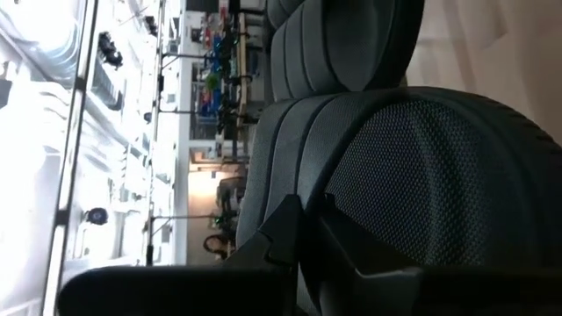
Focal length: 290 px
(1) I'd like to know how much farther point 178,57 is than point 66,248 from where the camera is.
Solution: about 1.58 m
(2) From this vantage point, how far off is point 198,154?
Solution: about 3.82 m
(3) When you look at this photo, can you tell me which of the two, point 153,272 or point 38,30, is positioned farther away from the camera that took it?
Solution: point 38,30
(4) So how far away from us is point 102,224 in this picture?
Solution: about 3.57 m
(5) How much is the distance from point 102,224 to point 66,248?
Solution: about 1.41 m
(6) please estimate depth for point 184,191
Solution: about 3.81 m
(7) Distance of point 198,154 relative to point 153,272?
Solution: about 3.95 m
